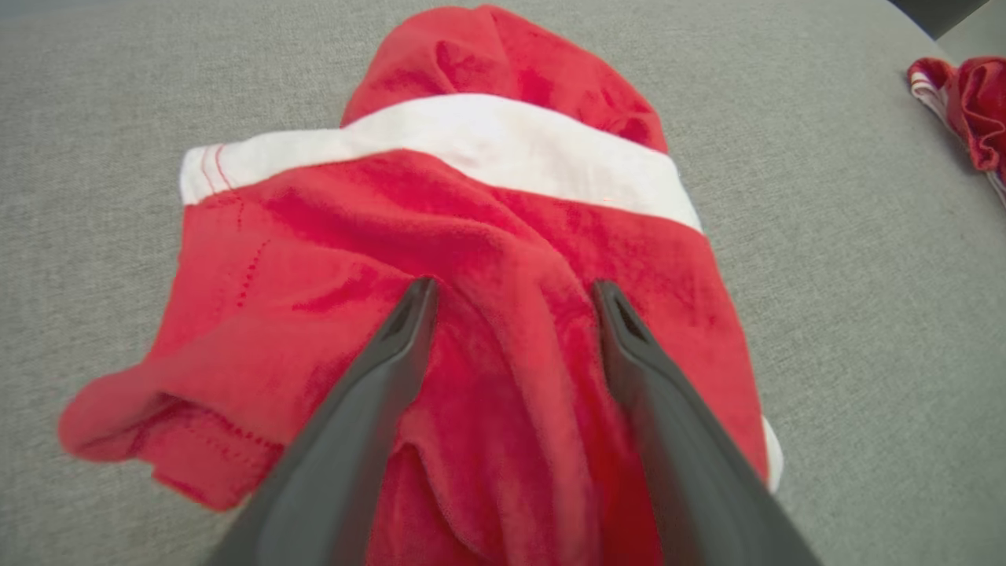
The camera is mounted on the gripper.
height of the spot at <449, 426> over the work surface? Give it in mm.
30
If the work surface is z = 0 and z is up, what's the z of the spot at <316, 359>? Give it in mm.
37
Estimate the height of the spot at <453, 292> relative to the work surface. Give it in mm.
38
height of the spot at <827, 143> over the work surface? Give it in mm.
0
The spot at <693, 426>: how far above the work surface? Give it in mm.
70
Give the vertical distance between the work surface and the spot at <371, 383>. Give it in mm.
55
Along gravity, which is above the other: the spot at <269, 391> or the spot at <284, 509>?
spot at <284, 509>
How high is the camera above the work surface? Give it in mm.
134
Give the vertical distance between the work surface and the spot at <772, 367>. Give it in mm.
0
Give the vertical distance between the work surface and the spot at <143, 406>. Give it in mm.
28
